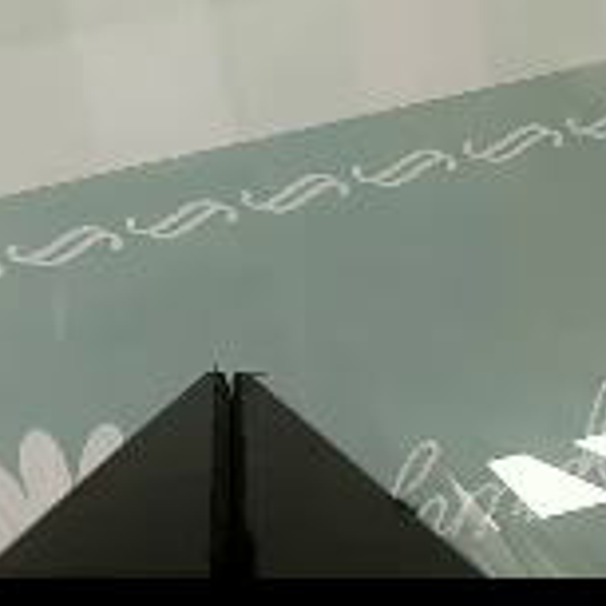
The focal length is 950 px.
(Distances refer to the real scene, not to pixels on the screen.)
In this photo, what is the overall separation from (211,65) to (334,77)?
3.7cm

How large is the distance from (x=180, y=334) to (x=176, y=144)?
0.191 ft

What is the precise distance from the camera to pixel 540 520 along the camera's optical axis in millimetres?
341

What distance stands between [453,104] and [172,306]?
4.14 inches

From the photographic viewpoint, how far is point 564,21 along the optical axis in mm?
291

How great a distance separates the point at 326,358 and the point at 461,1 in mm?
116

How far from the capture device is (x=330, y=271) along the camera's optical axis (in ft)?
0.972

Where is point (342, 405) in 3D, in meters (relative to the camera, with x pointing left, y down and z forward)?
(-0.013, 0.033, 0.310)

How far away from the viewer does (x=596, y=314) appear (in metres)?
0.324

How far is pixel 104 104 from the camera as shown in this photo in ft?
0.866

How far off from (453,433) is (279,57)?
137 mm

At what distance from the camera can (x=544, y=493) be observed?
338mm

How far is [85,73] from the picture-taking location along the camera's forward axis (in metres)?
0.260

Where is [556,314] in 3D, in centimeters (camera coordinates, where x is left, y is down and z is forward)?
(-8.3, 0.4, 32.0)

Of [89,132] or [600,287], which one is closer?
[89,132]

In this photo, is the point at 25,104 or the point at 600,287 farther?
the point at 600,287

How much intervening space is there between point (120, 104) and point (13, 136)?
0.031 meters

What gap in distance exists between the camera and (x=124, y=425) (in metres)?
0.293

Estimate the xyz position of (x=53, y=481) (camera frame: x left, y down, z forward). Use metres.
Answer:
(0.077, 0.055, 0.292)

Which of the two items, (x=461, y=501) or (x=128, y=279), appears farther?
(x=461, y=501)

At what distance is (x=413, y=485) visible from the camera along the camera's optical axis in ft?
1.065
